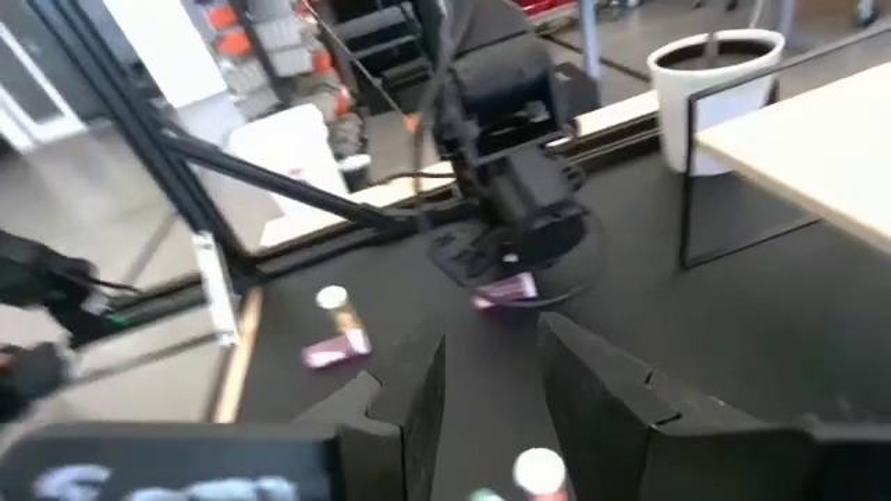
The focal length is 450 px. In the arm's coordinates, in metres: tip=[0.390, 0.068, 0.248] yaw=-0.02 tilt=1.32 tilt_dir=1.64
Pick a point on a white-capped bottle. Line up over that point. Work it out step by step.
White-capped bottle: pixel (536, 472)
Going straight down, the gripper lands: below the image
Offset right in the image ≈ -0.018 m
Offset up in the image ≈ 0.070 m
Image right, in the arm's axes = (cos(yaw), sin(yaw)) = (cos(-0.02), sin(-0.02)) = (1.000, -0.020)
Image up, in the arm's axes = (-sin(yaw), cos(yaw)) = (0.020, 1.000)
Move = offset right × image right + offset up × image up = -0.018 × (1.000, -0.020) + 0.070 × (0.020, 1.000) = (-0.017, 0.070) m
Target = tip + move = (0.390, 0.068) + (-0.017, 0.070) = (0.373, 0.138) m
Length of the move = √((-0.017)² + 0.070²) = 0.072 m
Already lined up (within 0.02 m)? 0.072 ≥ 0.02, so no
